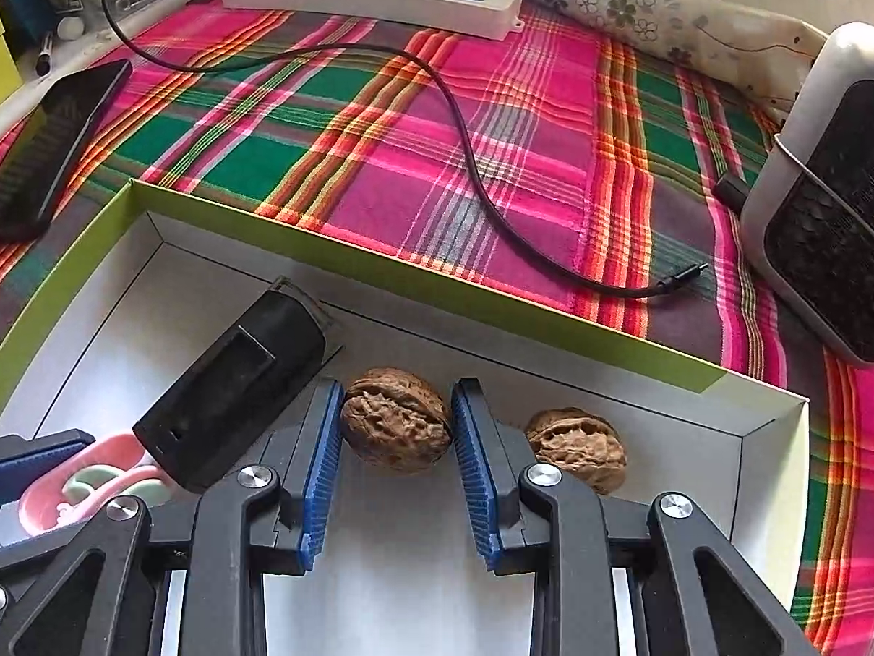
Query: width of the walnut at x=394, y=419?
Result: Around 2.8 centimeters, I'd say.
